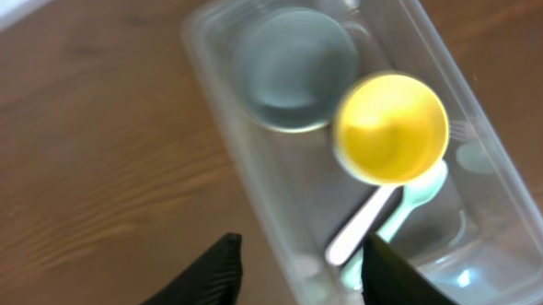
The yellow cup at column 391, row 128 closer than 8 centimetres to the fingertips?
no
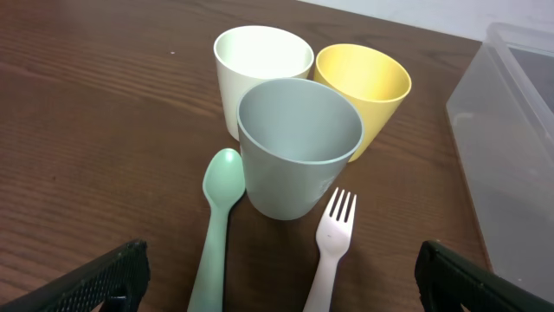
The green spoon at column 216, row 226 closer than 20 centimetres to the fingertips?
yes
